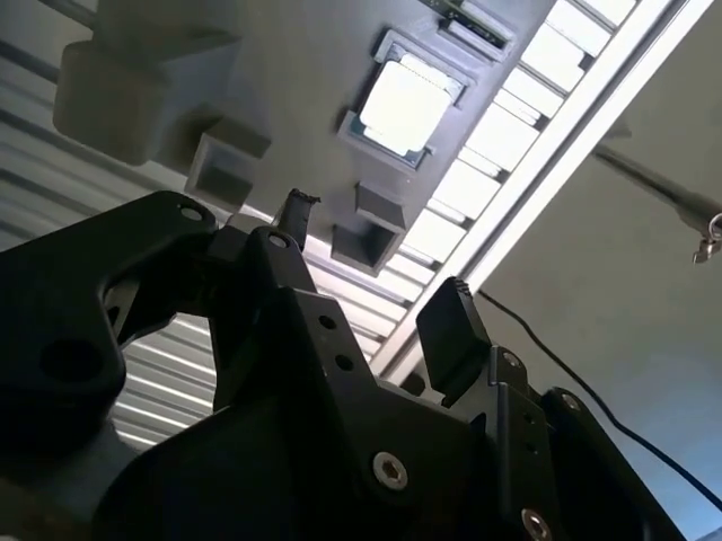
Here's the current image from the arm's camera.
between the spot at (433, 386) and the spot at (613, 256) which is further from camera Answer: The spot at (613, 256)
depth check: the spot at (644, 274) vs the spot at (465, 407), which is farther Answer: The spot at (644, 274)
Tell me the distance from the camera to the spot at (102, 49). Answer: 13.1 cm
